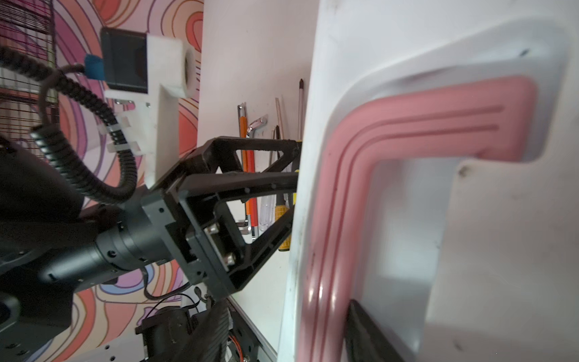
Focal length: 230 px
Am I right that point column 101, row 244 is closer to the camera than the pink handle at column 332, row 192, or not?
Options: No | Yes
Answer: No
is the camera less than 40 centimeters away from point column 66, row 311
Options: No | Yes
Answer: Yes
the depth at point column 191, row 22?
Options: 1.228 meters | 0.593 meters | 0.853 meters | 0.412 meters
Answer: 0.593 meters
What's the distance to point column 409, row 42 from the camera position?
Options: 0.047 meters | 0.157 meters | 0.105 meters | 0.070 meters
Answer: 0.070 meters
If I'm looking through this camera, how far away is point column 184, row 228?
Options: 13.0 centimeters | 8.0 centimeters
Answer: 13.0 centimeters
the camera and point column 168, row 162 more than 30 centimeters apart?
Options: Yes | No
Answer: No
